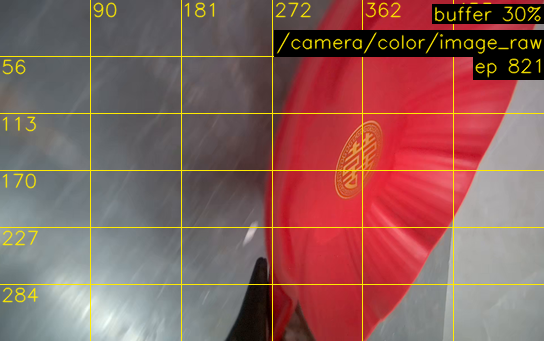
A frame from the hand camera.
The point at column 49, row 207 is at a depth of 3 in.
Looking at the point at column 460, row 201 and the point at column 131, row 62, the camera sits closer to the point at column 131, row 62.
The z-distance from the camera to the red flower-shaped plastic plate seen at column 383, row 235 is 7 in.
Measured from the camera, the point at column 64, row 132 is 3 in away.
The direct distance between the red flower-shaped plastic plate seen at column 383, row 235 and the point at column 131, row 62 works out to 9 in.
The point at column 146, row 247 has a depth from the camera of 4 in.
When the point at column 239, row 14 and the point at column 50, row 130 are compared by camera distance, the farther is the point at column 239, row 14.
